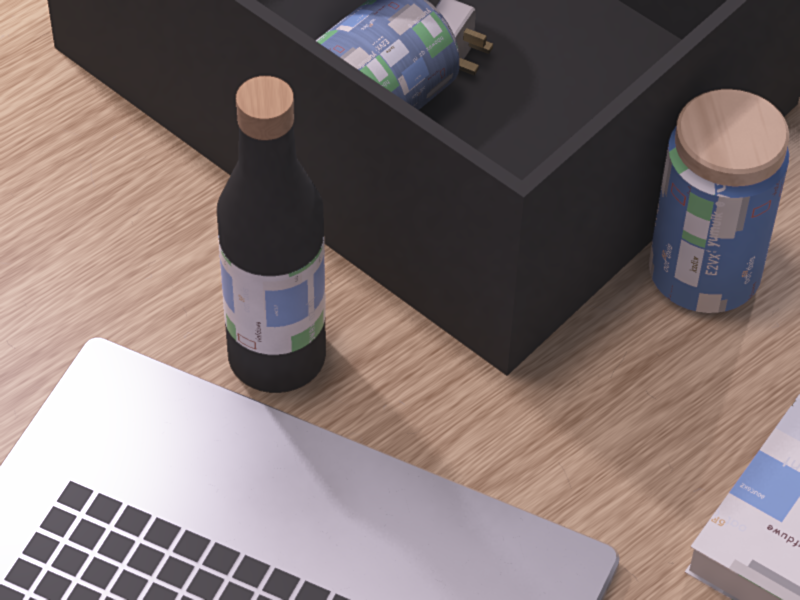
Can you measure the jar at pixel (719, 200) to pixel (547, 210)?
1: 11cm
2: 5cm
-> 1
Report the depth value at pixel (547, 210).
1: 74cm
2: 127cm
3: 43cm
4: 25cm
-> 2
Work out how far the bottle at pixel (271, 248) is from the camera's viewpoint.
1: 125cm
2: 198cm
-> 1
